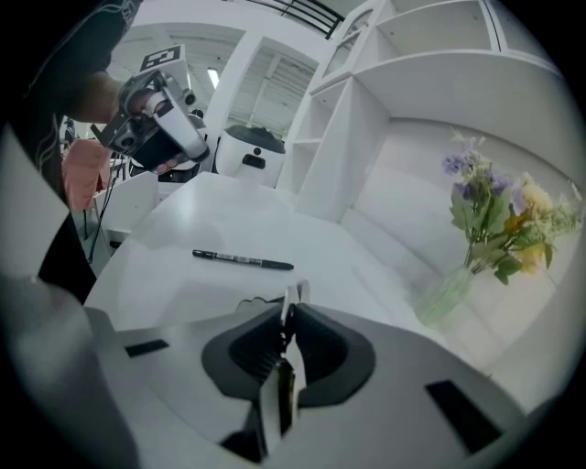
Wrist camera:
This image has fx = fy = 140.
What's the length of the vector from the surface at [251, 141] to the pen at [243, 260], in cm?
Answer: That's roughly 95.9 centimeters.
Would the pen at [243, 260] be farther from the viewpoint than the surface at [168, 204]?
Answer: No.
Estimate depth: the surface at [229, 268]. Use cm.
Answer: Looks like 17.0 centimeters.
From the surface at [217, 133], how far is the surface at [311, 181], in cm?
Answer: Roughly 144.3 centimeters in a straight line.
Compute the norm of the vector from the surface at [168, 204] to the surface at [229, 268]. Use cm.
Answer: It's about 21.6 centimeters.
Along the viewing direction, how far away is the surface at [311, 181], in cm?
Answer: The surface at [311, 181] sits about 43.8 centimeters away.
